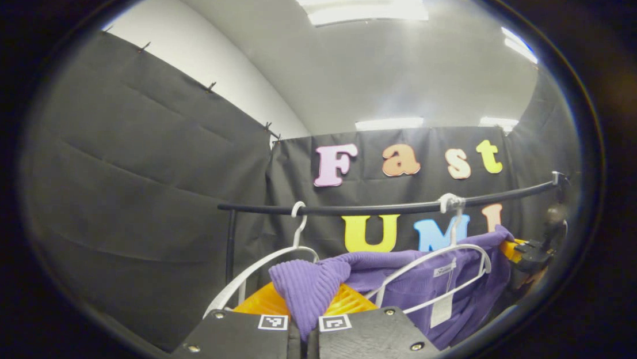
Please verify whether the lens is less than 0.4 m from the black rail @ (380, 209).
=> yes
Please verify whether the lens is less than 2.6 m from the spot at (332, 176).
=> yes
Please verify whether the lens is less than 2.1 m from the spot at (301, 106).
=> no
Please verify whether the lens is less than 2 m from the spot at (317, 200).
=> yes
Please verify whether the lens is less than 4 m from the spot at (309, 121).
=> yes
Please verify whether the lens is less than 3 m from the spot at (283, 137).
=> yes
